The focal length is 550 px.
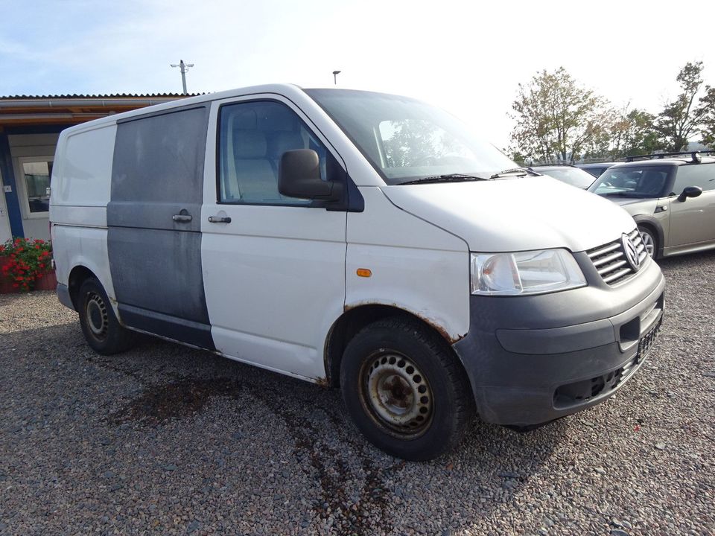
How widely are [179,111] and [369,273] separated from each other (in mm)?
2098

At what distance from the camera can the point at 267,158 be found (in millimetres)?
3355

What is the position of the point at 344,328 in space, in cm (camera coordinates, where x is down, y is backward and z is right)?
(35, -312, -7)

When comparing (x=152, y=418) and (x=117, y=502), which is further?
(x=152, y=418)

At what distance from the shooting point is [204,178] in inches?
144

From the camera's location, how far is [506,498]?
8.54ft

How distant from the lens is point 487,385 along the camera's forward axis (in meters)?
2.52

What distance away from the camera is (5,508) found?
273 cm

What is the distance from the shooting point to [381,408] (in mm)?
2979

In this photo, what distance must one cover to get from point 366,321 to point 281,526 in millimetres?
1145

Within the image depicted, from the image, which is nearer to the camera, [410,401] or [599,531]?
[599,531]

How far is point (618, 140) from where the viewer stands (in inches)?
1515

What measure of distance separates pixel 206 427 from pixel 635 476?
245cm

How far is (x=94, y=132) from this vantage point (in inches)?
189

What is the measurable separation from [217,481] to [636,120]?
43.4 metres

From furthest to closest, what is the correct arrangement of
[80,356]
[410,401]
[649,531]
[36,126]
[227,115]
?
1. [36,126]
2. [80,356]
3. [227,115]
4. [410,401]
5. [649,531]

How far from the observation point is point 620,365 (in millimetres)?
2609

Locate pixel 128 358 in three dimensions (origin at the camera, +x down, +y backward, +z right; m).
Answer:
(0.82, -4.97, -2.08)

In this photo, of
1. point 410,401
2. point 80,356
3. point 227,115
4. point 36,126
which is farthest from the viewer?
point 36,126

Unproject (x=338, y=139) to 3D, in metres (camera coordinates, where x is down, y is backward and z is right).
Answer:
(-0.70, -2.99, -0.10)

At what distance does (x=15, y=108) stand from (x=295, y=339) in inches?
375

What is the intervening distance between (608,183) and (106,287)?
750cm
